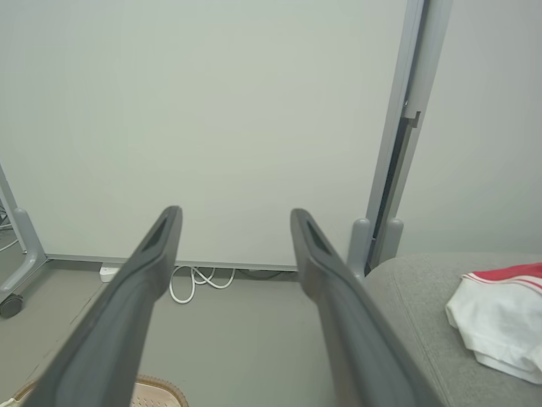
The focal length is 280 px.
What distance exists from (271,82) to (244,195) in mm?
266

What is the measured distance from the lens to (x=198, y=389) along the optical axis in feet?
1.83

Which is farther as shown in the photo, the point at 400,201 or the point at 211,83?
the point at 400,201

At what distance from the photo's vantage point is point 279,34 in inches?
20.61

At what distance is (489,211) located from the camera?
2.308 feet

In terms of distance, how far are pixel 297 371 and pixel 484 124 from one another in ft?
2.15

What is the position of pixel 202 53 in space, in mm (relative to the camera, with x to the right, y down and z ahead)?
(-137, -301, 535)

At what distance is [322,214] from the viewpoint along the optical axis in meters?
0.71

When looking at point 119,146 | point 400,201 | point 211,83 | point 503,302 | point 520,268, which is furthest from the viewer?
point 400,201

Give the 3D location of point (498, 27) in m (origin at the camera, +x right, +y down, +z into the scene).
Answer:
(0.411, -0.318, 0.517)

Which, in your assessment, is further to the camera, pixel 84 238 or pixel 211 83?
pixel 84 238

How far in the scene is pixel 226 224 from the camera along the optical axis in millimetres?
728

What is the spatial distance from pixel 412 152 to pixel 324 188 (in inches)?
7.93

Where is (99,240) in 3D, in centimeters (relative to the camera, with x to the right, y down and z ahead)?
(-50.6, 11.0, 75.8)

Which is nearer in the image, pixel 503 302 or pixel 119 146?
pixel 503 302

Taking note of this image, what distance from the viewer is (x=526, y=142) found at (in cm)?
61.9

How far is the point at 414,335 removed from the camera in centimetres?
32.4

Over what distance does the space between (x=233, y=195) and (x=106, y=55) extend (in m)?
0.41

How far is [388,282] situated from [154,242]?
0.40m

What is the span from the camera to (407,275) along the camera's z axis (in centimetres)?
40.5

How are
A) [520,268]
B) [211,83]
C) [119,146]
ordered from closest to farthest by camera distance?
[520,268] < [211,83] < [119,146]

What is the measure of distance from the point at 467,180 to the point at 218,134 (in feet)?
1.89

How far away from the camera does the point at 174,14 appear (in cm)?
50.3
